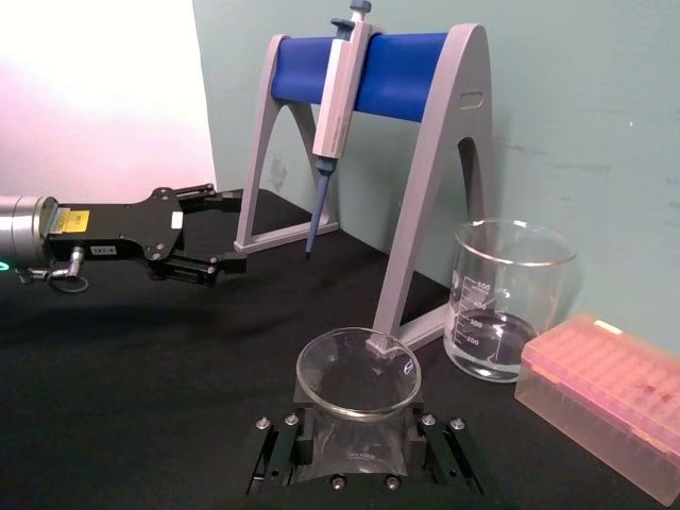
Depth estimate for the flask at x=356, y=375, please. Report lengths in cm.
16.8cm
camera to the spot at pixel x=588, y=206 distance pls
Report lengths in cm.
34.6cm
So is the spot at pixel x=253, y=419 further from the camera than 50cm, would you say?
nope
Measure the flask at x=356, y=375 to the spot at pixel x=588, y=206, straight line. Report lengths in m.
0.283m
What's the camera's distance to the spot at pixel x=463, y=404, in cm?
33.3cm
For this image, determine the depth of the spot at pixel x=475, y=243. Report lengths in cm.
37.3cm
